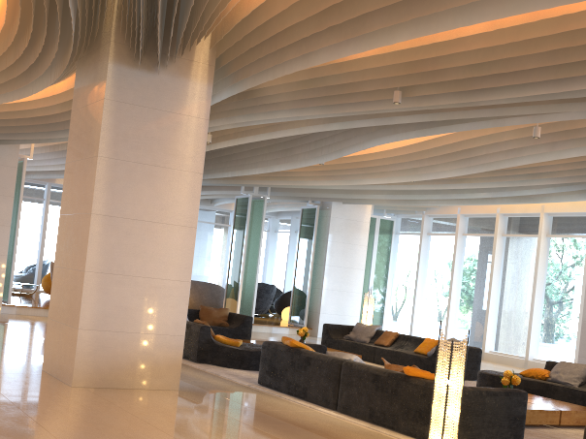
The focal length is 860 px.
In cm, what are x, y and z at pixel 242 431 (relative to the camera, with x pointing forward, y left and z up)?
(761, 46, -190)

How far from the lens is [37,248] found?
85.2ft

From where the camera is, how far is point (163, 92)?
31.7 feet

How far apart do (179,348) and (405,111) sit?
403cm

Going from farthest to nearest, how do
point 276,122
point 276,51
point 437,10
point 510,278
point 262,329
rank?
point 262,329
point 510,278
point 276,122
point 276,51
point 437,10

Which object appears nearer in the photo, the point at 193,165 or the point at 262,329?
the point at 193,165

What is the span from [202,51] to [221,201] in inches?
670

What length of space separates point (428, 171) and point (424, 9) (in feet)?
29.0

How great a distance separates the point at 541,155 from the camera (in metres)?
12.6

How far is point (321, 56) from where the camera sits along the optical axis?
8.38 metres

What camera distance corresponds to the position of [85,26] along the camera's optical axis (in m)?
9.21

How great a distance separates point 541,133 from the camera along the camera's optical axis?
38.9ft

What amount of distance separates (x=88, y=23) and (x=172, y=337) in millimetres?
3716

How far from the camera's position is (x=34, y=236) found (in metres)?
25.9

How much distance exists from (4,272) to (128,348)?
9619mm

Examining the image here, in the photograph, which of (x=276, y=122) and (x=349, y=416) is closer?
(x=349, y=416)

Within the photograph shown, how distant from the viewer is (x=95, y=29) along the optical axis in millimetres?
9798

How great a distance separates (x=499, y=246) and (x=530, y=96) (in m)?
11.9

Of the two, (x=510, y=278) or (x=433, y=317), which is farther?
(x=433, y=317)

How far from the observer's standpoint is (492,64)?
8.73m

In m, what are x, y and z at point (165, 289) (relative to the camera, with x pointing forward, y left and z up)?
(9.66, 1.44, -0.79)

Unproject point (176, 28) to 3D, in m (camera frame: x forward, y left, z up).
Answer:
(9.75, 1.31, 2.13)

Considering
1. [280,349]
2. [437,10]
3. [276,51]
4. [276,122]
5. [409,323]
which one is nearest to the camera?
[437,10]
